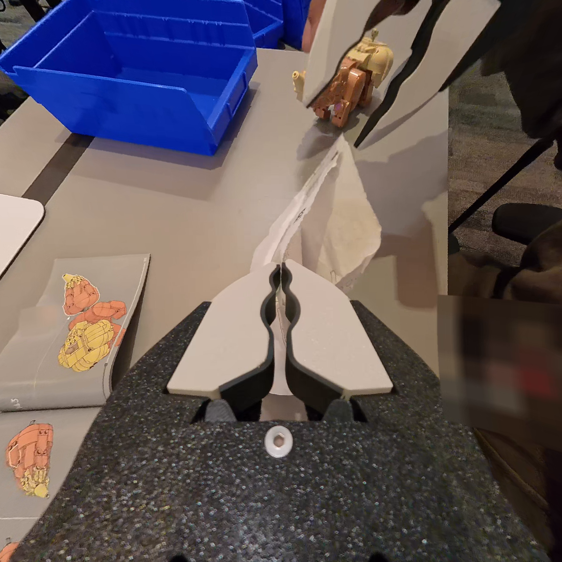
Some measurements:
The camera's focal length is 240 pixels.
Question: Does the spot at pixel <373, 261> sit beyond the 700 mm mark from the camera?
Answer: No

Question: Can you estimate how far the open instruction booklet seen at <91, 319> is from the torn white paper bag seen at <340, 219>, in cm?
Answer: I'd say 29.1 cm.

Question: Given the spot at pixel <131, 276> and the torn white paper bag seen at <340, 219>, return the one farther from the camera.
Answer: The spot at pixel <131, 276>, it's more distant.

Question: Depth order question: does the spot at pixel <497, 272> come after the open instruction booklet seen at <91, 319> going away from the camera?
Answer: Yes

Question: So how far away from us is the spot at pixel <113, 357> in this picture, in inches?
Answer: It's roughly 9.4 in from the lens.

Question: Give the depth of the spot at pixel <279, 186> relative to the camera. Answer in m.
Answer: 0.347 m or so.

